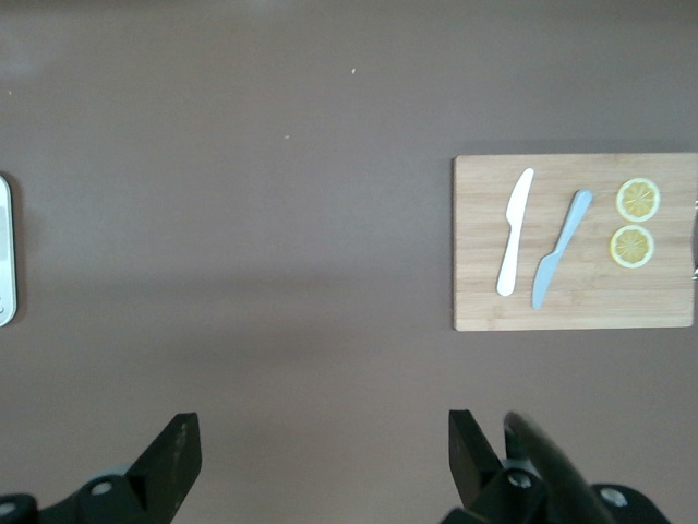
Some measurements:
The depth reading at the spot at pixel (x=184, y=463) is 14 cm.
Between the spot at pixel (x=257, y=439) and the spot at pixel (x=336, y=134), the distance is 44 cm.
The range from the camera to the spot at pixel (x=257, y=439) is 60 cm.
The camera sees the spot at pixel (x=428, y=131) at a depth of 57 cm.
